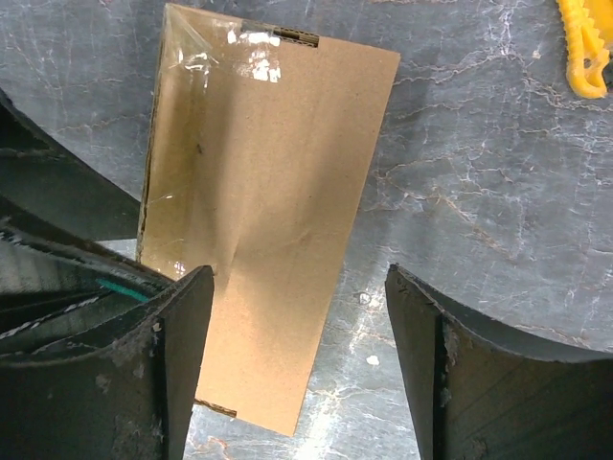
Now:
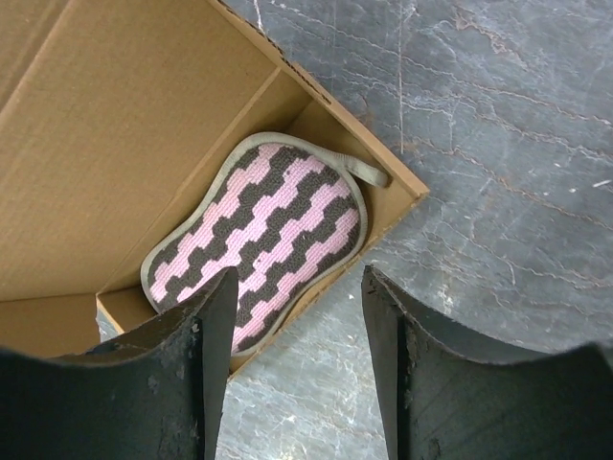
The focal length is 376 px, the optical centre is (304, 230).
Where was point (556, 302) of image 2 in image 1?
[422, 107]
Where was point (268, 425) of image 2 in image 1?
hidden
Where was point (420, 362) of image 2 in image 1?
on the gripper
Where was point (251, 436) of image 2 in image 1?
hidden
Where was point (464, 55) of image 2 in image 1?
out of view
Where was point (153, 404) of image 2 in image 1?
on the gripper
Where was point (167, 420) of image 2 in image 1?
on the gripper
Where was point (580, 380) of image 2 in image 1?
on the gripper
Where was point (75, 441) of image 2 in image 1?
on the gripper
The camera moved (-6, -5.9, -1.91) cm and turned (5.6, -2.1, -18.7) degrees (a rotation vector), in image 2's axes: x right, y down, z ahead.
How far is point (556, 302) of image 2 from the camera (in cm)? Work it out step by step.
In image 1: (422, 107)
Lens distortion: small
Corrected for the turn = (422, 107) rotated by (-5.6, 2.1, 18.7) degrees = (462, 190)
Parallax in y = 190 - 302 = -112 px
Pixels from centre = 190 - 230 = -40 px
Depth = (focal length * move down - pixels from centre * move ahead) / parallax = (376 * (-5.9) - (-40) * (-1.91)) / (-112) = (-2218.4 - 76.4) / (-112) = -2294.8 / (-112) = 20.5 cm
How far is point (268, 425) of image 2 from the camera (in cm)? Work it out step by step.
In image 1: hidden, so can't triangulate
Depth by eye: about 25.9 cm
